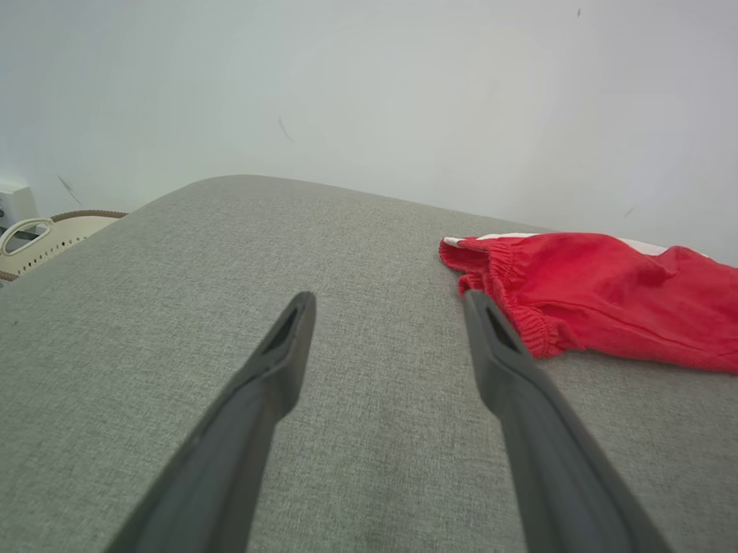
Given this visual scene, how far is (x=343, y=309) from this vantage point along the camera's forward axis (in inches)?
9.81

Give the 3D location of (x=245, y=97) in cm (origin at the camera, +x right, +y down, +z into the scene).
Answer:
(-18.5, -26.7, 55.5)

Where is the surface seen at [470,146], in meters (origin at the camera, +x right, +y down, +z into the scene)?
(0.147, -0.190, 0.537)

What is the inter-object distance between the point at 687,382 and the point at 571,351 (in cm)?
7.4

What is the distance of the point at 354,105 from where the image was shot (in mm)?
536

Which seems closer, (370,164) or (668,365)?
(668,365)

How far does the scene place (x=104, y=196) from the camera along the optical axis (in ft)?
2.226

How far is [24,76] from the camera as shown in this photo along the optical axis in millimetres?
586

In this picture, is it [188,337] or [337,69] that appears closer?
[188,337]

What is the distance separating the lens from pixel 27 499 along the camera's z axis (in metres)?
0.151

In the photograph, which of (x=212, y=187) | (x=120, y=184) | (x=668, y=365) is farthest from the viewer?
(x=120, y=184)

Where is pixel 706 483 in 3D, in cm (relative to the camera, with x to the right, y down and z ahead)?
(16.8, 10.4, 17.4)

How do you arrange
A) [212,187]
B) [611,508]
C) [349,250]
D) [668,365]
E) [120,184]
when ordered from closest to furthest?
[611,508], [668,365], [349,250], [212,187], [120,184]

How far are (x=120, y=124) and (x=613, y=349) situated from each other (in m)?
0.734

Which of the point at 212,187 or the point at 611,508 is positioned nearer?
the point at 611,508

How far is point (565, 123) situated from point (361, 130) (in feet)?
0.946

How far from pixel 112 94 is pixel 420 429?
0.688 metres

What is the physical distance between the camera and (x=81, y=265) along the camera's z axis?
27.9 cm

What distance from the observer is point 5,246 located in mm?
607

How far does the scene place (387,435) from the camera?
0.598ft

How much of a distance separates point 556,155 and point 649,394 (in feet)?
1.337

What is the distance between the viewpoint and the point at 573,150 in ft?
1.694

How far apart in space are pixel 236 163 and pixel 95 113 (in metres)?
0.245
